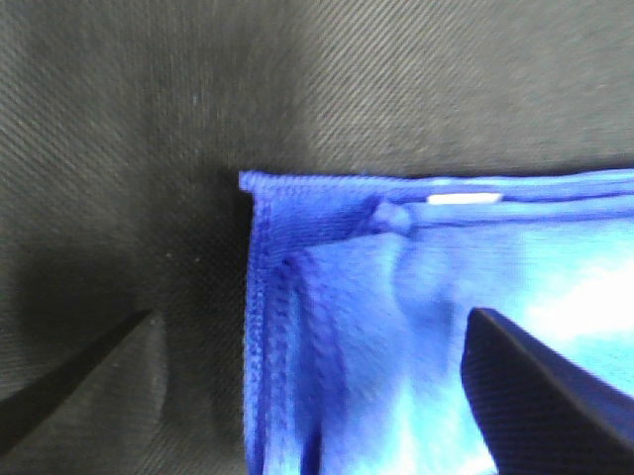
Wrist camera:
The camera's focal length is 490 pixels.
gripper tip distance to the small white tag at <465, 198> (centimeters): 6.6
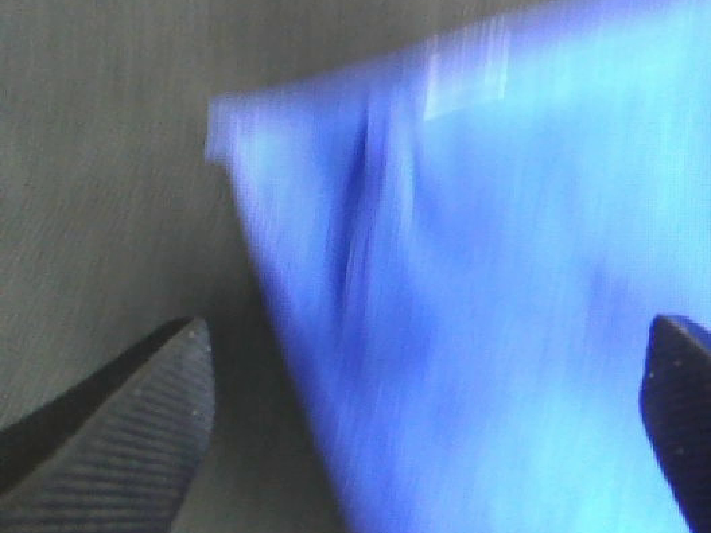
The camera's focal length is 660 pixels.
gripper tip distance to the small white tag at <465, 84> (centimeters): 9.3
